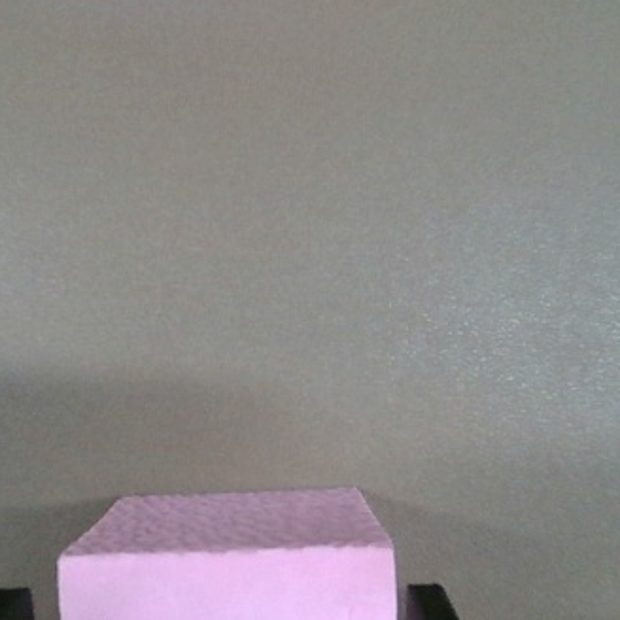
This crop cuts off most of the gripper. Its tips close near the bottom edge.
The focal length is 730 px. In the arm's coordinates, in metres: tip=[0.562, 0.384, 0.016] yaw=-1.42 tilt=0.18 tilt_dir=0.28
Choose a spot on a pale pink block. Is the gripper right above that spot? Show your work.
Pale pink block: pixel (223, 609)
Spot straight below the gripper: (221, 605)
Gap right in the picture: about 0.004 m
Gap up in the picture: about 0.013 m
Picture right, in the arm's axes = (cos(yaw), sin(yaw)) = (cos(-1.42), sin(-1.42)) = (0.150, -0.989)
Picture up, in the arm's axes = (-sin(yaw), cos(yaw)) = (0.989, 0.150)
Move = gap right * picture right + gap up * picture up = 0.004 * (0.150, -0.989) + 0.013 * (0.989, 0.150) = (0.013, -0.002) m
Goal = tip + move = (0.562, 0.384) + (0.013, -0.002) = (0.575, 0.382) m
Distance to move = sqrt(0.013^2 + (-0.002)^2) = 0.013 m
Lined up (within 0.02 m)? 0.013 < 0.02, so yes
